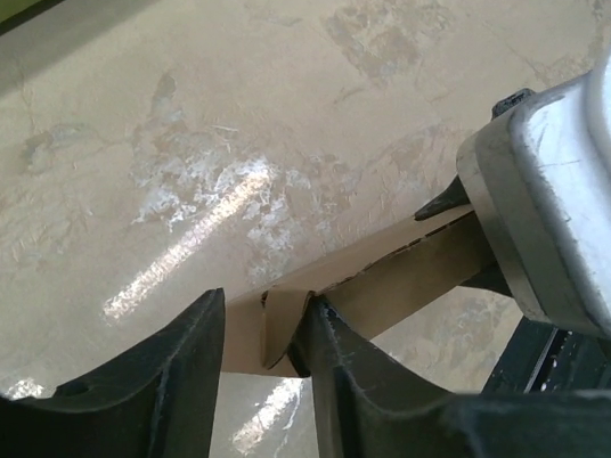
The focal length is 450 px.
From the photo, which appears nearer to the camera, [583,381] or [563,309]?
[563,309]

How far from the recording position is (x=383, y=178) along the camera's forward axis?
365 mm

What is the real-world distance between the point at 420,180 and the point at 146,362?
32.5cm

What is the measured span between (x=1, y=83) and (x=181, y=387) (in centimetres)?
29.9

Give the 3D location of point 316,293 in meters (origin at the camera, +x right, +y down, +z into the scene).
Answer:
(0.003, 0.020, 0.139)

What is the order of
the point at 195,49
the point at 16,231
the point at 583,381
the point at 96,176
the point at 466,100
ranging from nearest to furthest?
1. the point at 16,231
2. the point at 96,176
3. the point at 195,49
4. the point at 583,381
5. the point at 466,100

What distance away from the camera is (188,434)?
0.086 meters

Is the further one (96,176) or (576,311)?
(96,176)

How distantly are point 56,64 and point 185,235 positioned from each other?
0.493 ft

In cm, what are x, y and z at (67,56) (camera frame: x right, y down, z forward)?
(-16.8, -12.2, 30.4)

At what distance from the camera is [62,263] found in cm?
26.7

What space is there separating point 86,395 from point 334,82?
35.0 cm

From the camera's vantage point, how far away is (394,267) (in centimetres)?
16.6

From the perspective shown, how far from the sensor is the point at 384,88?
1.288ft

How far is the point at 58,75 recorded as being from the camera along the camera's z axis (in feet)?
0.979

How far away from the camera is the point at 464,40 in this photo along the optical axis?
444mm

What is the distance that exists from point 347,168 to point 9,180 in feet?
0.773

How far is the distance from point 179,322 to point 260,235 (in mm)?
206

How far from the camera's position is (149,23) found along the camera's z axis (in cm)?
33.3

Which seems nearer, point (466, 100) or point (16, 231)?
point (16, 231)

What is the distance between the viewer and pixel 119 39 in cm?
32.1

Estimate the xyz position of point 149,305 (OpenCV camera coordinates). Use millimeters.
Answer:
(-99, 49, 278)

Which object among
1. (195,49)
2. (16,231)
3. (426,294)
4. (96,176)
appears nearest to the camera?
(426,294)
